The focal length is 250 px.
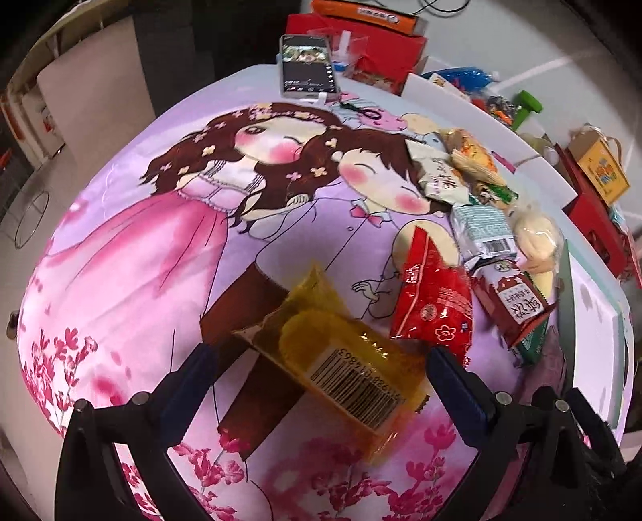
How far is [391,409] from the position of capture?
102mm

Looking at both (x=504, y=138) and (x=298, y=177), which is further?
(x=504, y=138)

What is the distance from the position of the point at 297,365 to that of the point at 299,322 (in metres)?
0.02

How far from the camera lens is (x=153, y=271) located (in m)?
0.15

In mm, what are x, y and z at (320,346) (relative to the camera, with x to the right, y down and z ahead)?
(0, 33, 112)

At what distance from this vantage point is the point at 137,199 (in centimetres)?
17.0

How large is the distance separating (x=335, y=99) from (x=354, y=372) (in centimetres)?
31.8

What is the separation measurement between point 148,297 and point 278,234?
0.349ft

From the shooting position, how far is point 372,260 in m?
0.17

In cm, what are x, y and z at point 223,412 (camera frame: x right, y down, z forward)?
(-5.8, 8.3, 12.4)

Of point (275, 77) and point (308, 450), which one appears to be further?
point (275, 77)

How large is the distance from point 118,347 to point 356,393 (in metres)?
0.16

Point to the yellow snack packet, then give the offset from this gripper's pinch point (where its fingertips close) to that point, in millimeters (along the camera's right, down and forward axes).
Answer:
[341,363], offset (10, 5, -22)

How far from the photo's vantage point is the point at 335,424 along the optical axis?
0.13 meters

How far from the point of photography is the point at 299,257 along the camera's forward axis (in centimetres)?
17.0

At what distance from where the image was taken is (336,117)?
243 millimetres

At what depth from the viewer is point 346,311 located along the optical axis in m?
0.16
